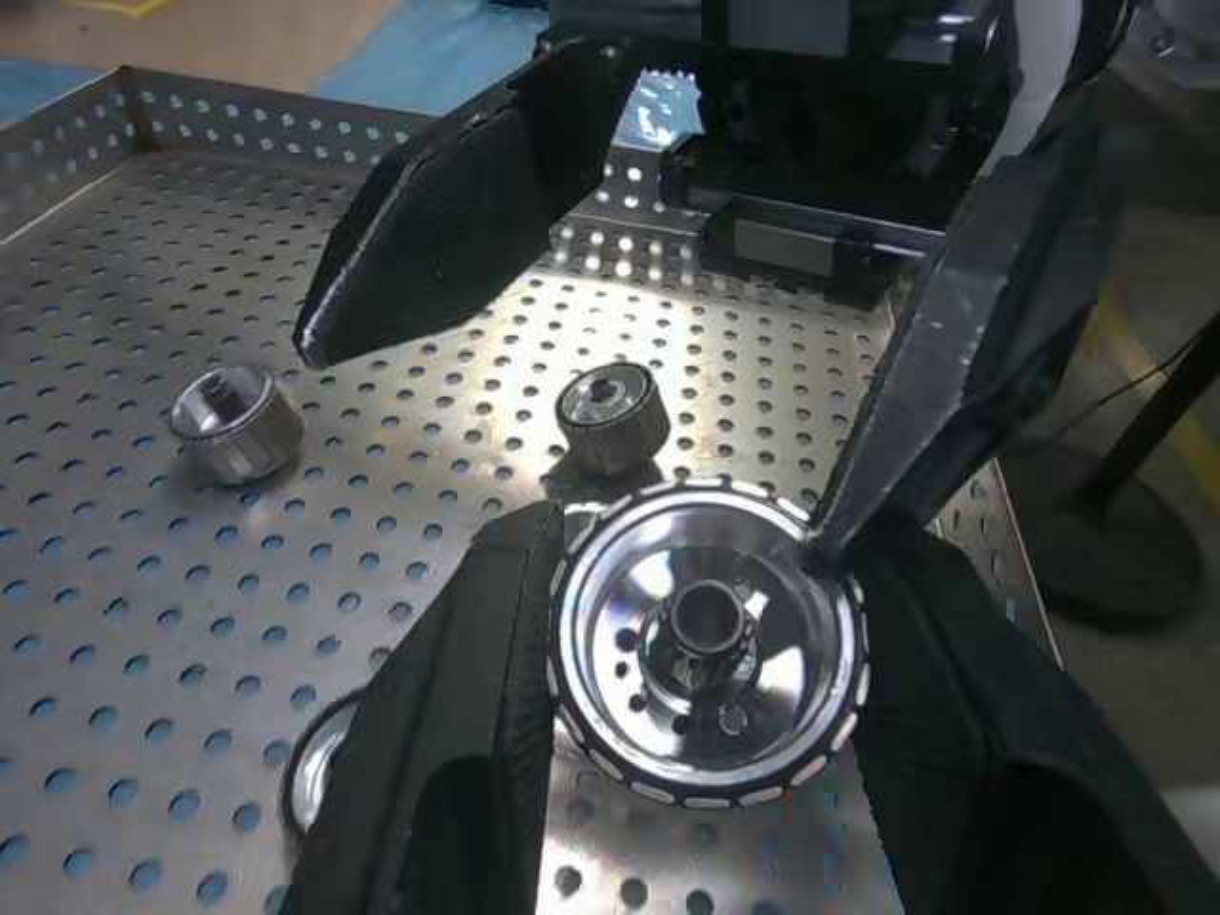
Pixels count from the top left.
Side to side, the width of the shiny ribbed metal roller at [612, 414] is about 0.032 m.
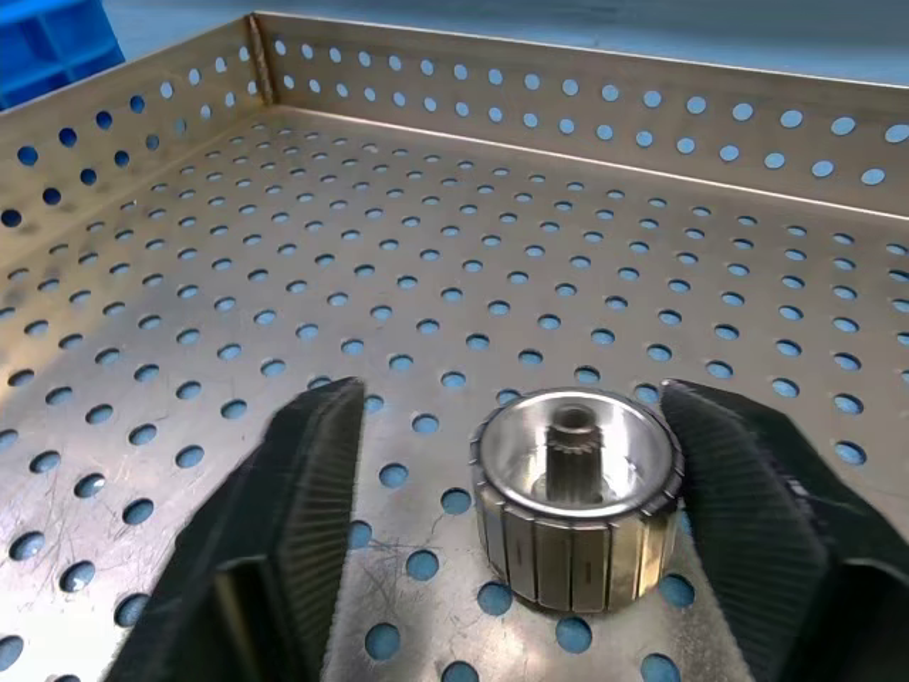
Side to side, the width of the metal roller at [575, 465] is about 0.032 m.
